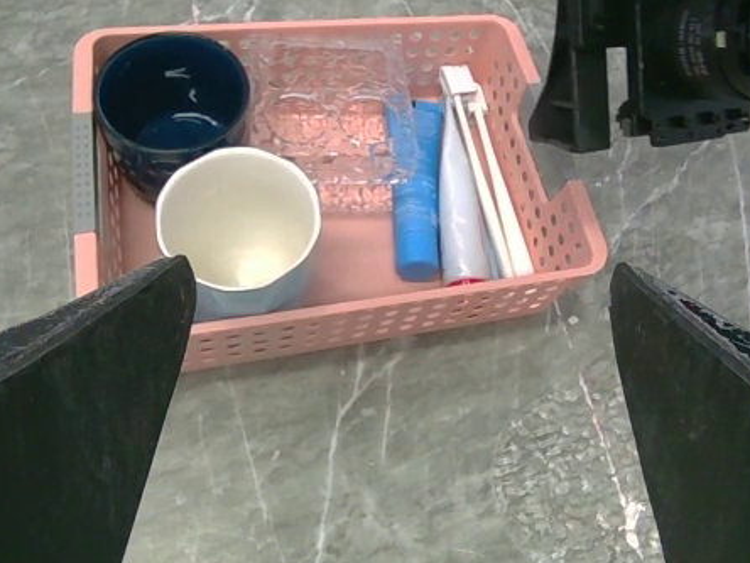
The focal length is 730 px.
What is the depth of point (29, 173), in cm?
48.1
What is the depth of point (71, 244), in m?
0.461
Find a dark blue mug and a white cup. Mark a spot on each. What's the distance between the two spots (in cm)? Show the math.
Dark blue mug: pixel (174, 85), depth ≈ 47.0 cm
White cup: pixel (239, 205), depth ≈ 39.3 cm
Difference in the image plane ≈ 9.8 cm
Depth difference = 47.0 − 39.3 = 7.7 cm
Distance = √(difference in the image plane² + depth difference²) = √(9.8² + 7.7²) = 12.5 cm
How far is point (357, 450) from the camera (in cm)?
43.2
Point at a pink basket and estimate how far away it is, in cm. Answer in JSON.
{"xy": [364, 306], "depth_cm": 39.4}
